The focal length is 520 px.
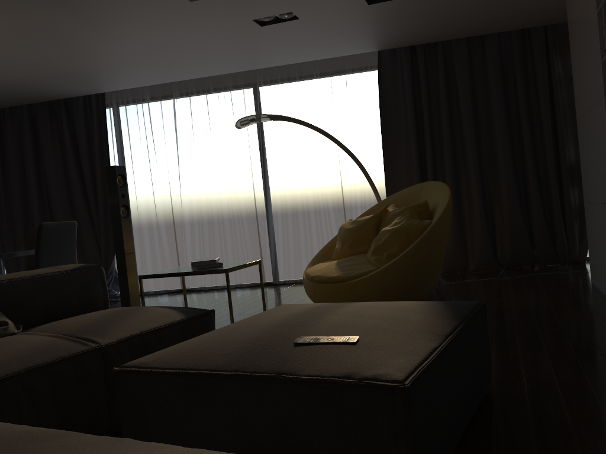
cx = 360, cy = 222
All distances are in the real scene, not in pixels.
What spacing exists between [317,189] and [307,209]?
0.89ft

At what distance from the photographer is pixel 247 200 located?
21.0 ft

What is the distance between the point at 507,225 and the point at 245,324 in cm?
416

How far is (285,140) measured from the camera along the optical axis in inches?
248

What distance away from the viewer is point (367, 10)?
4411 mm

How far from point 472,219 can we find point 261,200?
255cm

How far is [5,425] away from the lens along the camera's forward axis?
1.26m

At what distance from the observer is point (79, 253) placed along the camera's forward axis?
6.64 metres

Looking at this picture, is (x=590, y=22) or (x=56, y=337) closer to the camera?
(x=56, y=337)

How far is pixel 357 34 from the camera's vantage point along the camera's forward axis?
5.00 metres

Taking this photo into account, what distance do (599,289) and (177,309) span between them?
3199 mm

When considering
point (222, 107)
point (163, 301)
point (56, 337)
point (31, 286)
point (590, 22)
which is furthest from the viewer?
point (222, 107)

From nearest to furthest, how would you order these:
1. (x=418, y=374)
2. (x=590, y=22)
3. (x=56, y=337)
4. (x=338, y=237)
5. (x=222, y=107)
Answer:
(x=418, y=374) < (x=56, y=337) < (x=590, y=22) < (x=338, y=237) < (x=222, y=107)

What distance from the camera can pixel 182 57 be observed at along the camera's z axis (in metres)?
5.16

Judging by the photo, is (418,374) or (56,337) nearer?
(418,374)

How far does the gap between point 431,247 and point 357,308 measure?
1.56m

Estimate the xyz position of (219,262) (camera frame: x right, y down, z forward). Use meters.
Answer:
(-0.86, 0.25, 3.20)

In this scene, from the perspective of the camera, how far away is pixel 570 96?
17.8 feet

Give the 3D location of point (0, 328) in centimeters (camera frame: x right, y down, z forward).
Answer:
(-148, 44, 214)

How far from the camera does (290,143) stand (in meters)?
6.27

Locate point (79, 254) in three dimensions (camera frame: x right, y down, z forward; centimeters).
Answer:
(-358, 42, 664)

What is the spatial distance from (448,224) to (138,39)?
315 cm

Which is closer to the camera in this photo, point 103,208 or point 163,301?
point 163,301
